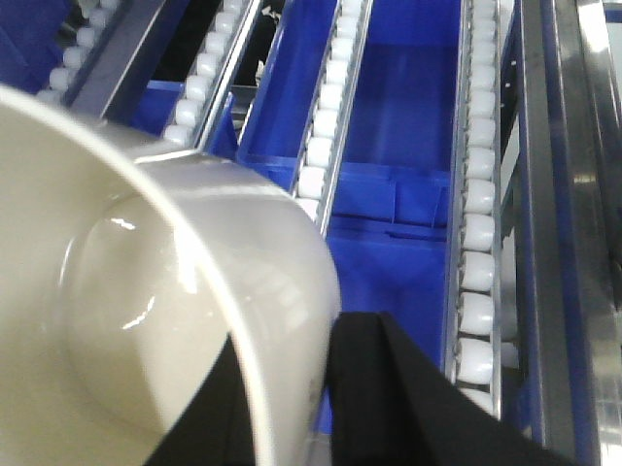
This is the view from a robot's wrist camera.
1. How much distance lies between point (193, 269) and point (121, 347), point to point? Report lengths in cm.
4cm
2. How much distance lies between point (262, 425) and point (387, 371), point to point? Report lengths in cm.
3cm
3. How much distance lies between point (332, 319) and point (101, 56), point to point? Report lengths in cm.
51cm
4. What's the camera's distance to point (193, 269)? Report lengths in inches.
6in
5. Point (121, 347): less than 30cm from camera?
yes
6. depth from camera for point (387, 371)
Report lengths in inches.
4in
